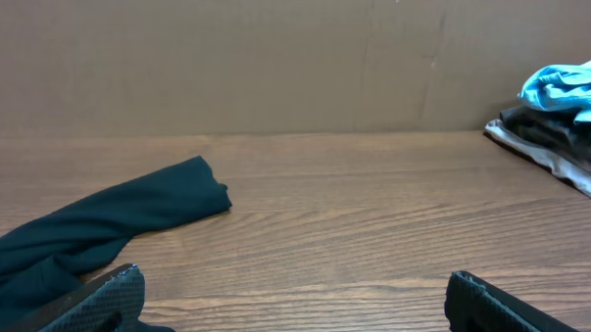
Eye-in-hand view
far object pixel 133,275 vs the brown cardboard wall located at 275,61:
brown cardboard wall located at 275,61
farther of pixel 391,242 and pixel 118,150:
pixel 118,150
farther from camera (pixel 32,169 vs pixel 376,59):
pixel 376,59
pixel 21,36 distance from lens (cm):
48.9
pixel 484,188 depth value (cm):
48.2
